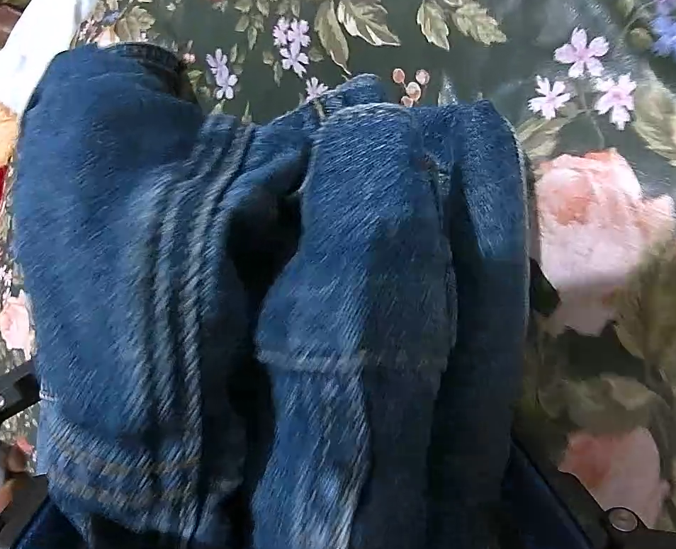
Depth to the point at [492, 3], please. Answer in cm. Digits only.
10.6
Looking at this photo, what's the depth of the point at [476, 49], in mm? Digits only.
113
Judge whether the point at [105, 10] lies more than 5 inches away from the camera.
Yep.
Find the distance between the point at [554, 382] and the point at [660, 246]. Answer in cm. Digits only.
4.7
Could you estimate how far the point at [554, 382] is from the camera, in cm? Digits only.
10.6
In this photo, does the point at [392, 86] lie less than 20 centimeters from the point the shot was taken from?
Yep.
